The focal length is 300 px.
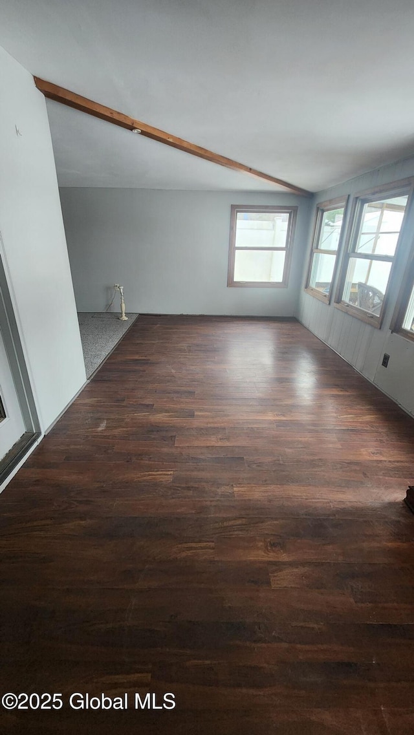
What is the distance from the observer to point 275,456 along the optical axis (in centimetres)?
212

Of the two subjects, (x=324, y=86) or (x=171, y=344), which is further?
(x=171, y=344)

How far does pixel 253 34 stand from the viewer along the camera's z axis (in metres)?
1.35

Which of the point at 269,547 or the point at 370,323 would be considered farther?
the point at 370,323

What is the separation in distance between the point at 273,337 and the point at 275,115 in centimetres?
293

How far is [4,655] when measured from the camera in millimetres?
1081

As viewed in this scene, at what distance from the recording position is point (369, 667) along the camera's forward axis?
3.52ft

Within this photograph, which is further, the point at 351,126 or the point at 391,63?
the point at 351,126

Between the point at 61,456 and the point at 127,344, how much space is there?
7.84ft

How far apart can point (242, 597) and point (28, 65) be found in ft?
10.4

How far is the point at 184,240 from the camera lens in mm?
5406

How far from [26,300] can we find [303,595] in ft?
7.42

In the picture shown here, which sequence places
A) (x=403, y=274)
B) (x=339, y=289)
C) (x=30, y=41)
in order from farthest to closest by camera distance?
1. (x=339, y=289)
2. (x=403, y=274)
3. (x=30, y=41)

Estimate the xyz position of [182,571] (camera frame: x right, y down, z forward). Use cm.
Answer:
(-11, 94, 137)

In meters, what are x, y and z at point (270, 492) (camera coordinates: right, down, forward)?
(0.39, 0.77, 1.82)

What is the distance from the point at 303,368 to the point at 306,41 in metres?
2.79

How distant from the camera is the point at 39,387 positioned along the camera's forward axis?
2.17 m

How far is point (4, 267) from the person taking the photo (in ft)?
5.72

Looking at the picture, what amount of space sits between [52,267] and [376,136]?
2.74 meters

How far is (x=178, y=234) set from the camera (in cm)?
537

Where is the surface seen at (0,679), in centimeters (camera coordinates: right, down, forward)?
(-71, 108, 103)

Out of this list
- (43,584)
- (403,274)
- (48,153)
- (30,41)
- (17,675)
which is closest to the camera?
(17,675)

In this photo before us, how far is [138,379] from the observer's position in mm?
3207
